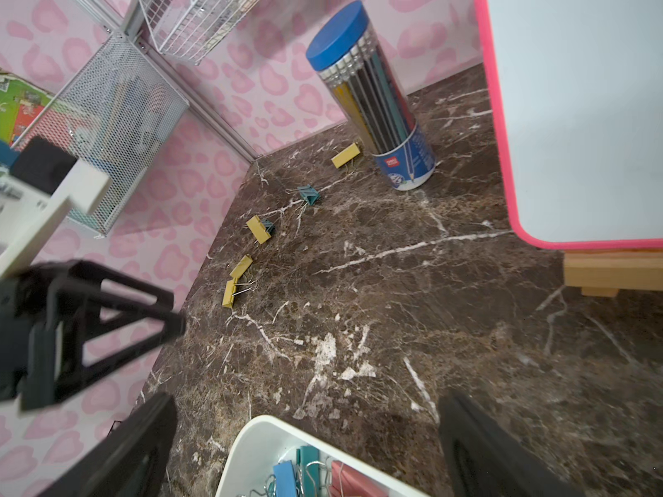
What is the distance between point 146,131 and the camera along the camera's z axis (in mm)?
551

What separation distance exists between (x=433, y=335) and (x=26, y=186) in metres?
0.34

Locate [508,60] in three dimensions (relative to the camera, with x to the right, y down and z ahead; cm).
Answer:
(10.1, -10.1, 17.3)

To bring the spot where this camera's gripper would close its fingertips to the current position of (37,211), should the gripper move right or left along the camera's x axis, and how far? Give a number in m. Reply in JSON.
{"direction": "left", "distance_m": 0.176}

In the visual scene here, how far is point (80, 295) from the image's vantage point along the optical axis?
0.478ft

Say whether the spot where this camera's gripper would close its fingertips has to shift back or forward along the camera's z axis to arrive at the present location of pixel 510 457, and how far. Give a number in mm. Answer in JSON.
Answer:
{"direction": "back", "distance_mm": 25}

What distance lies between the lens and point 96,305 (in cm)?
15.5

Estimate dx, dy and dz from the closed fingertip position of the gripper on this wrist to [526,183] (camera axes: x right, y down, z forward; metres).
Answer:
(0.142, -0.093, 0.111)

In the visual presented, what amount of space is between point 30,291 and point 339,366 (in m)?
0.28

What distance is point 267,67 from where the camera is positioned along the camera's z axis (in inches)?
23.18

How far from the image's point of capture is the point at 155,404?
0.08m

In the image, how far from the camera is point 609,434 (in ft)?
0.66

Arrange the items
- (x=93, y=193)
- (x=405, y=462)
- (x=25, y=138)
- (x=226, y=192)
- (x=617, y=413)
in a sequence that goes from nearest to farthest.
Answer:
(x=93, y=193) → (x=617, y=413) → (x=405, y=462) → (x=25, y=138) → (x=226, y=192)

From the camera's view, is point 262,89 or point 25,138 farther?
point 262,89

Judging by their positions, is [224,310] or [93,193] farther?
[224,310]

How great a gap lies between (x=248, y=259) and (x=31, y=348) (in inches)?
16.44

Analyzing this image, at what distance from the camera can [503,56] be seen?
17.3 centimetres

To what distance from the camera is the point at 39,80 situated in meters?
0.49

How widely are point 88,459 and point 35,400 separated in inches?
5.17

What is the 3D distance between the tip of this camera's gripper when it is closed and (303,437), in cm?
18.2

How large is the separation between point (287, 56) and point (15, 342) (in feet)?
1.95

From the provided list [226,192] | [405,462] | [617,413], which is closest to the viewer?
[617,413]

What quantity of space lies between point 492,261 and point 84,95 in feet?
2.29

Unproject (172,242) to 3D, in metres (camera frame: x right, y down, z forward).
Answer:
(-0.420, -0.014, 0.688)

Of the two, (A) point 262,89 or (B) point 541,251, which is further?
(A) point 262,89

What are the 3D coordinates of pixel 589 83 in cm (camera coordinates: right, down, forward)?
(13.6, -8.2, 16.5)

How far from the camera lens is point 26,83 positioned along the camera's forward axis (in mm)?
437
